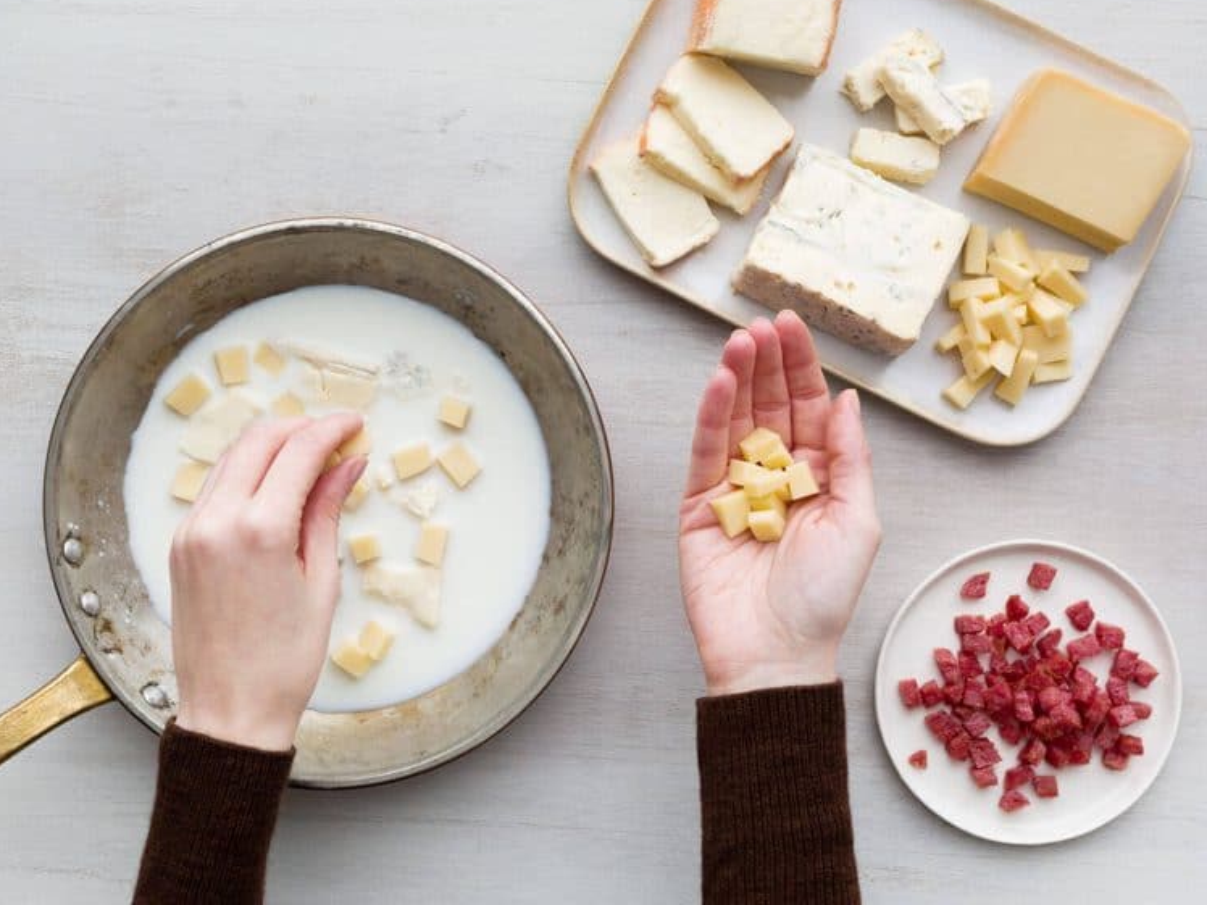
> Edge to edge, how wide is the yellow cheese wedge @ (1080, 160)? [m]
0.09 metres
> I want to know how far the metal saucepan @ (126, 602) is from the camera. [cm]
87 centimetres
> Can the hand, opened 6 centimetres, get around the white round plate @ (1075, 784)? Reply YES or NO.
NO
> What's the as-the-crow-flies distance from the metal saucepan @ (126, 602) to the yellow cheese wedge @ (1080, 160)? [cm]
51 centimetres
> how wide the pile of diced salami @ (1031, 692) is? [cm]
13 centimetres
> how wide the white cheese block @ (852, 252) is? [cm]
11 centimetres
